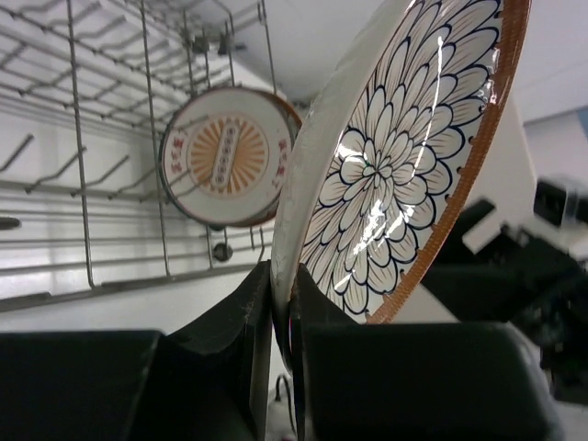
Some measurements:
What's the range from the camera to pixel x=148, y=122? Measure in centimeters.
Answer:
54 cm
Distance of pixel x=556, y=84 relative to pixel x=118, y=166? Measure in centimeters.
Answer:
163 cm
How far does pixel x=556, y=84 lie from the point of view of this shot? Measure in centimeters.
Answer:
141 cm
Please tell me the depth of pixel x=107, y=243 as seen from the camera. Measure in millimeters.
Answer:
449 mm
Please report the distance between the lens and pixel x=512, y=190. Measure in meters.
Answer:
0.77 m
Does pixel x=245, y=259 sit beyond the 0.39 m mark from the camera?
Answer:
yes
